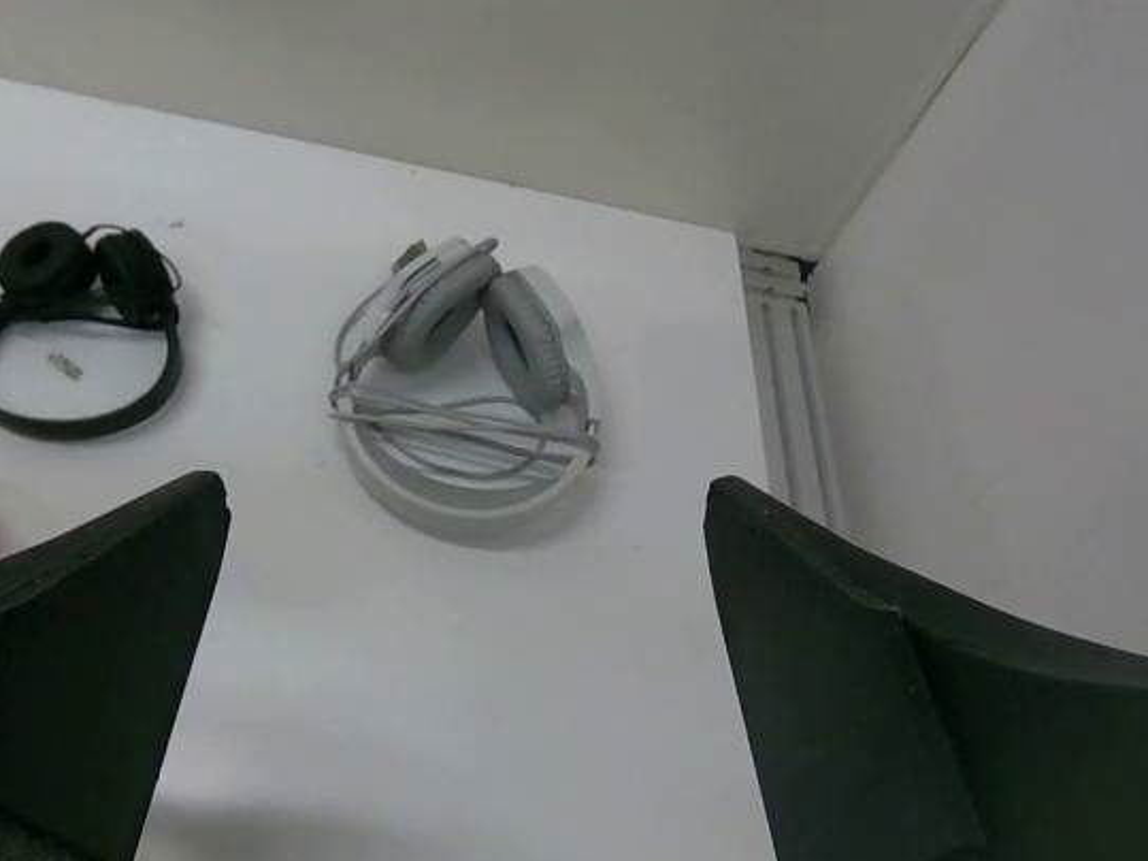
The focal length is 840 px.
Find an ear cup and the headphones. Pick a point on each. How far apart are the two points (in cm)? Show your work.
Ear cup: at (520, 327), depth ≈ 61.8 cm
Headphones: at (52, 269), depth ≈ 60.2 cm
Offset in the image plane ≈ 34.3 cm
Depth offset = 61.8 − 60.2 = 1.6 cm
Distance = √(offset in the image plane² + depth offset²) = √(34.3² + 1.6²) = 34.3 cm
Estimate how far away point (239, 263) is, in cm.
70.6
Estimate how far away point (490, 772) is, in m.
0.51
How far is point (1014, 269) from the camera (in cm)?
58.0
